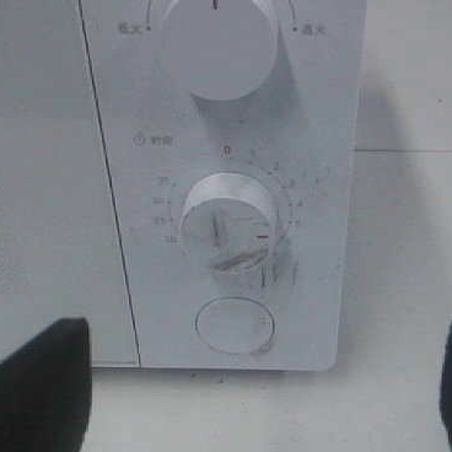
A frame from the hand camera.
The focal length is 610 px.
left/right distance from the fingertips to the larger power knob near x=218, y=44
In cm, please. Something like 1.4 centimeters to the left.
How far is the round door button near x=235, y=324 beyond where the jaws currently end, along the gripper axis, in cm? 13.8 centimeters from the fingertips.
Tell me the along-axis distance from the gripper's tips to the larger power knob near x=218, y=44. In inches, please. Still 3.7 inches.
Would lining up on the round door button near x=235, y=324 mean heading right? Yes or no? No.
